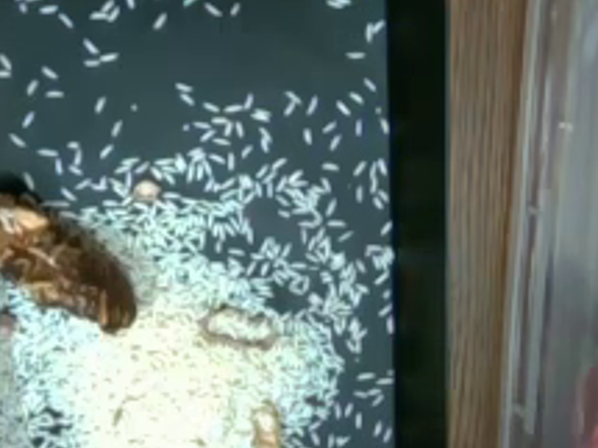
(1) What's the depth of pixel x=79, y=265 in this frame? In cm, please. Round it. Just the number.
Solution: 33
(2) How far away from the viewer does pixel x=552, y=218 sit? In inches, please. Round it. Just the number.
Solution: 14
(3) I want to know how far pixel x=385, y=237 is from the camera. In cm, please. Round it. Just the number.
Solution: 35
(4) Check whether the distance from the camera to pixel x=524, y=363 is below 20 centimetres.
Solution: no
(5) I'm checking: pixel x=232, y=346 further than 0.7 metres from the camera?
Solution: no
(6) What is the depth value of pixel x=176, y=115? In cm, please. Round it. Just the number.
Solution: 33
